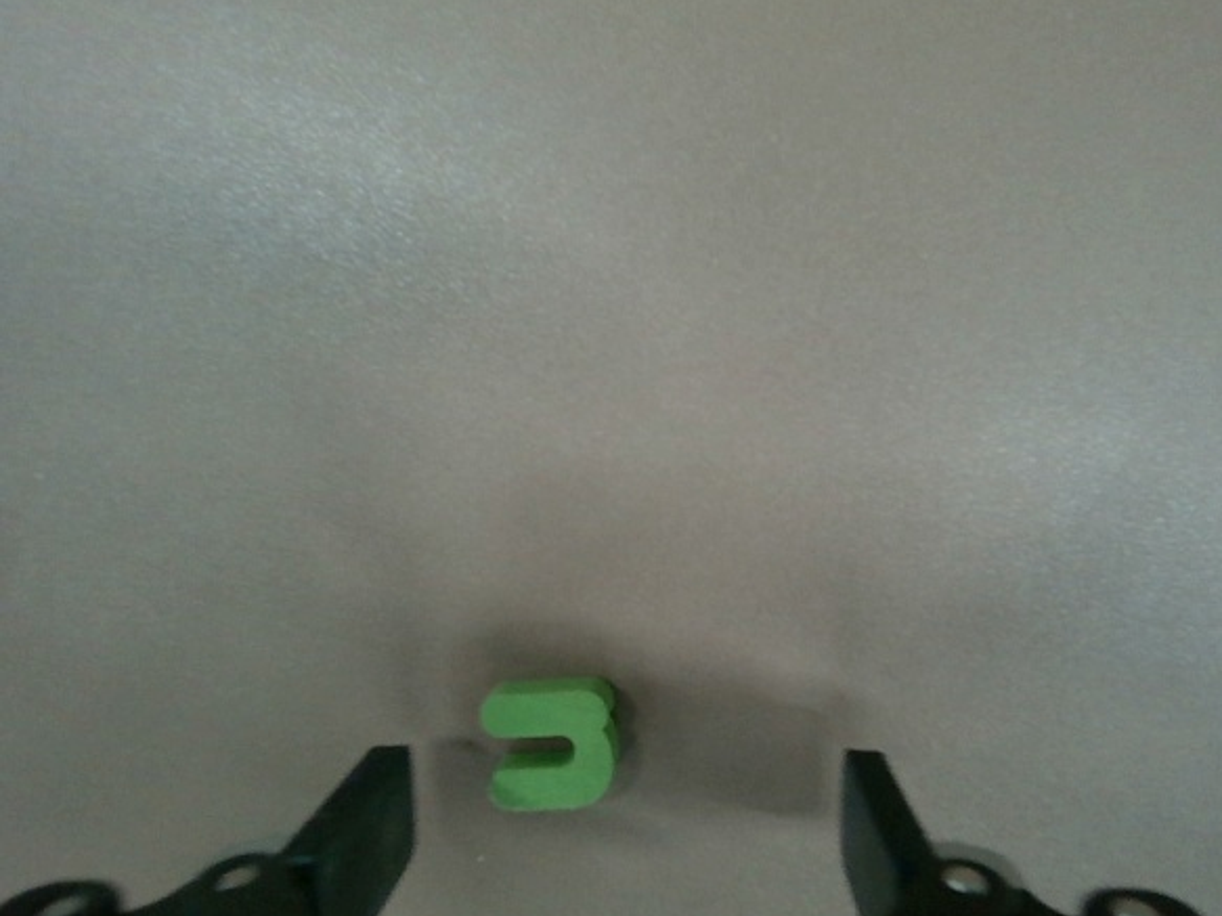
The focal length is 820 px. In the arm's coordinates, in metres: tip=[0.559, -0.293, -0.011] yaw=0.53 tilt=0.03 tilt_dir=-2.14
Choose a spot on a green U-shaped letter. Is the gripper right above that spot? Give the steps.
Green U-shaped letter: pixel (594, 759)
Spot straight below the gripper: (626, 802)
Gap right in the picture ≈ -0.004 m
Gap up in the picture ≈ 0.014 m
Picture right, in the arm's axes = (cos(yaw), sin(yaw)) = (cos(0.53), sin(0.53)) = (0.863, 0.506)
Picture up, in the arm's axes = (-sin(yaw), cos(yaw)) = (-0.506, 0.863)
Move = gap right × picture right + gap up × picture up = -0.004 × (0.863, 0.506) + 0.014 × (-0.506, 0.863) = (-0.011, 0.010) m
New position = tip + move = (0.559, -0.293) + (-0.011, 0.010) = (0.548, -0.283) m
Length of the move = √((-0.011)² + 0.010²) = 0.015 m
Lined up (within 0.02 m)? 0.015 < 0.02, so yes
